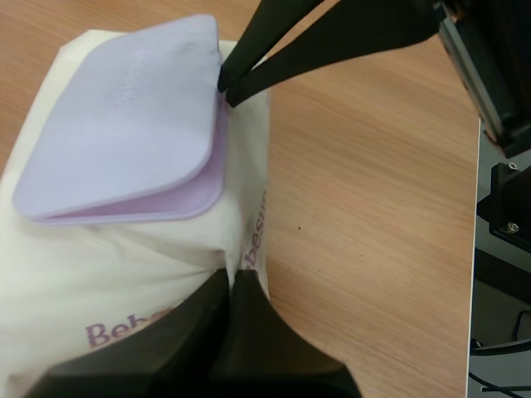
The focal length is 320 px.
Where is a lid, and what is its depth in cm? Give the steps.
Location: (124, 125)
Edge pixels: (46, 122), (225, 116)
Size in pixels = √((225 - 46)² + (122 - 116)²) = 179 px
Real size ≈ 6.6 cm
Depth = focal length · real size / size in pixels = 320 · 6.6 / 179 = 11.8 cm
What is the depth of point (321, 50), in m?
0.104
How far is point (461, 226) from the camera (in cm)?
24.2
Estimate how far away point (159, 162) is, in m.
0.098
